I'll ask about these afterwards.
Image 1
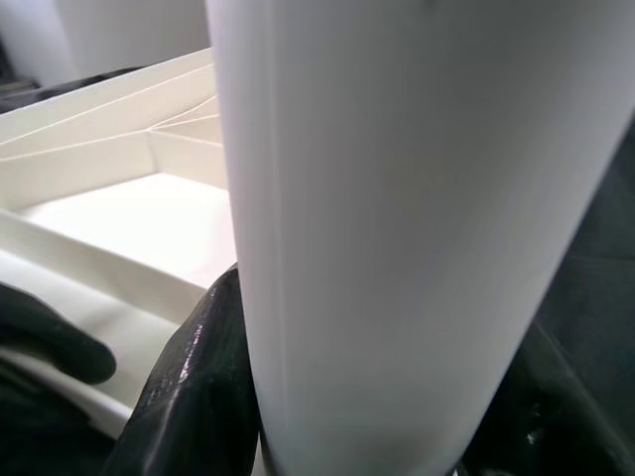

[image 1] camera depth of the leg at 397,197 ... 5.2 centimetres
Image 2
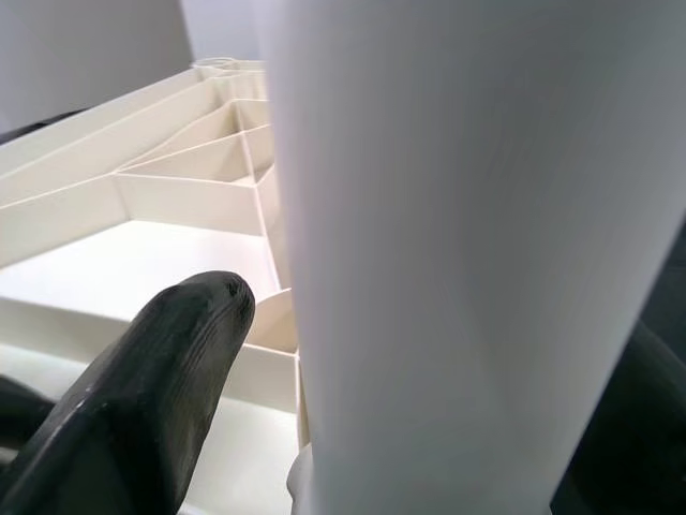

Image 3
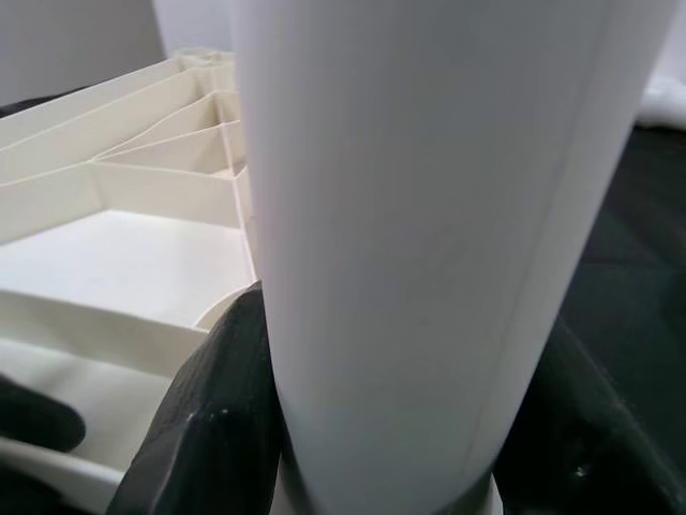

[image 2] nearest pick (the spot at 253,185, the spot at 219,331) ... the spot at 219,331
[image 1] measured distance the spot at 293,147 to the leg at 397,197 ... 1.5 centimetres
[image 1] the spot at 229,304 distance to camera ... 6.8 centimetres
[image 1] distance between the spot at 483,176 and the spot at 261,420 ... 4.9 centimetres
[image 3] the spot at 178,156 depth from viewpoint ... 30.0 centimetres
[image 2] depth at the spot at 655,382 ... 6.0 centimetres
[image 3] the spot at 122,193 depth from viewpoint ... 27.3 centimetres
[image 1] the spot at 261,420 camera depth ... 6.3 centimetres
